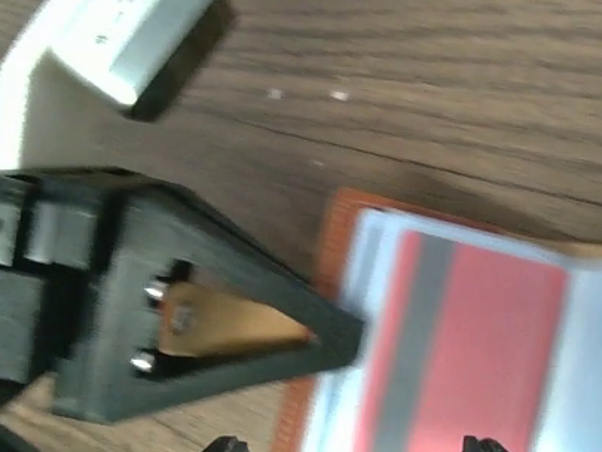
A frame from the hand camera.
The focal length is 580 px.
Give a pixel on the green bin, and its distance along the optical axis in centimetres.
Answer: Not in the image.
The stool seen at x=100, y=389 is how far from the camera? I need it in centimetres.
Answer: Stool not found.
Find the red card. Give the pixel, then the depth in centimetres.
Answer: x=460, y=391, 17.4 cm
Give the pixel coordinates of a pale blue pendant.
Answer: Can't see any pale blue pendant.
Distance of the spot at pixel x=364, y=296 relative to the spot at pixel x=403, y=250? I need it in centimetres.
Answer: 1.9 cm.
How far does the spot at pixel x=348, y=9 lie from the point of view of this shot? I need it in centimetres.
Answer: 25.7 cm.
